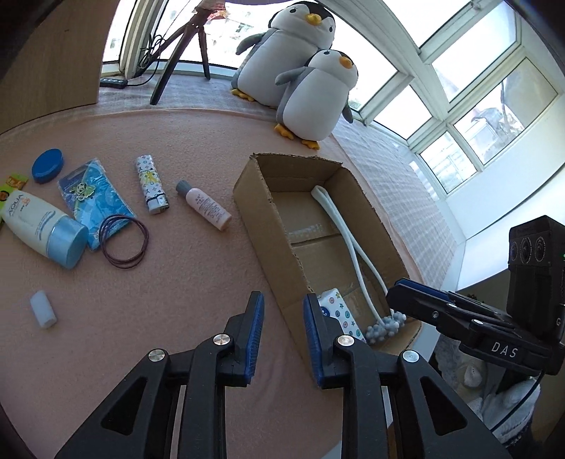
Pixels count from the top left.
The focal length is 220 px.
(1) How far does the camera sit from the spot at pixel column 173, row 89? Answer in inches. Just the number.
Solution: 12.3
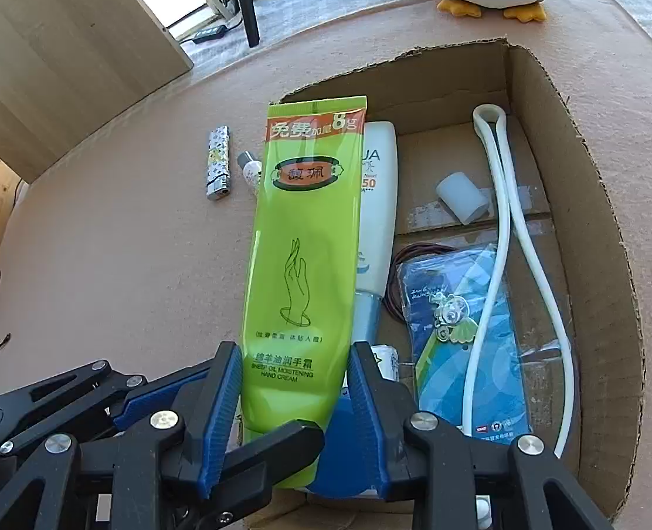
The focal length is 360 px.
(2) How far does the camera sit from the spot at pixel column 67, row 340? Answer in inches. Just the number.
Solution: 13.4
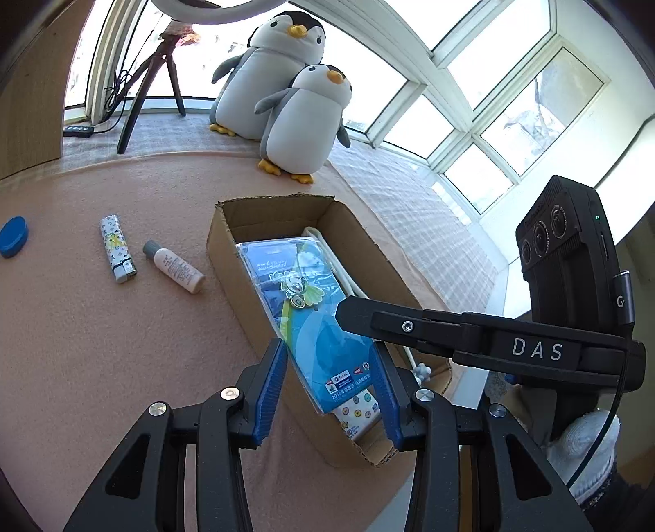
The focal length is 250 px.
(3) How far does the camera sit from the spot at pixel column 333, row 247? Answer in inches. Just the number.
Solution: 13.3
